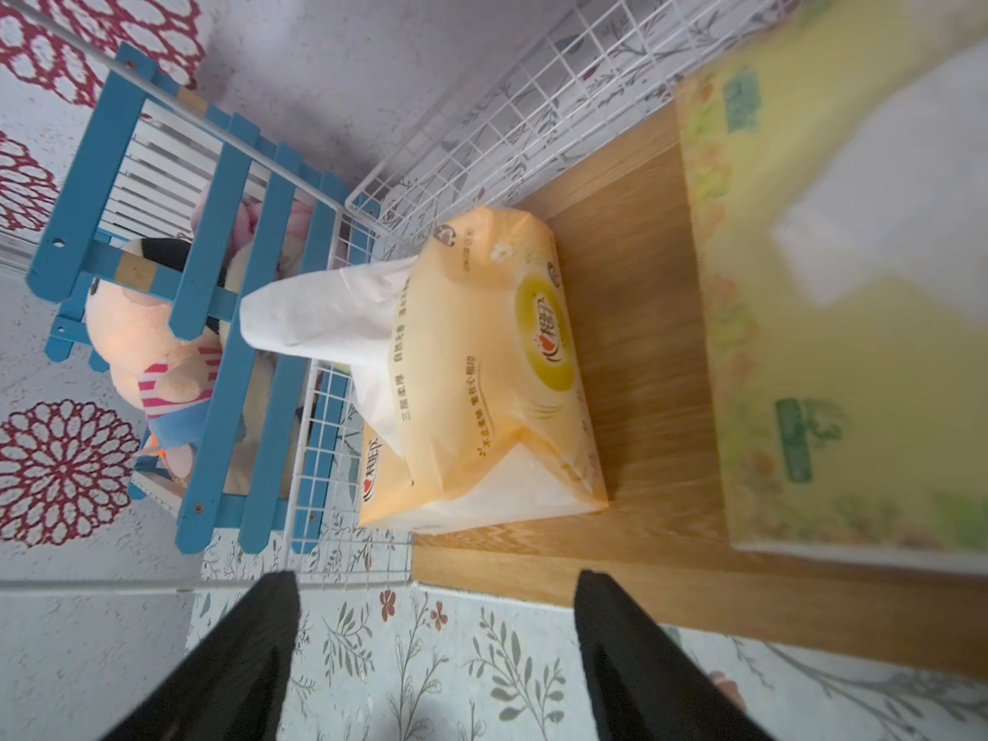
Imagine a barrier running down the right edge of the frame. Which would be nearer to it sideways, the loose tissue or the cream-yellow pack seen at <487, 359>? Format: JSON -> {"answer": "the cream-yellow pack"}
If the camera were centred on the pale green pack seen at <873, 353> and should pan to centre the cream-yellow pack seen at <487, 359>, which pan direction would be an error, right or left? Format: JSON -> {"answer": "right"}
To place a cup beside the pale green pack seen at <873, 353> on the side away from the loose tissue, should it go left or right of the pale green pack seen at <873, 353> in the image? Format: JSON -> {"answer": "right"}
Which fits the blank to make this false, farther from or closer to: 'the cream-yellow pack seen at <487, 359> is ___ the camera than the pale green pack seen at <873, 353>'? Format: JSON -> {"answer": "closer to"}
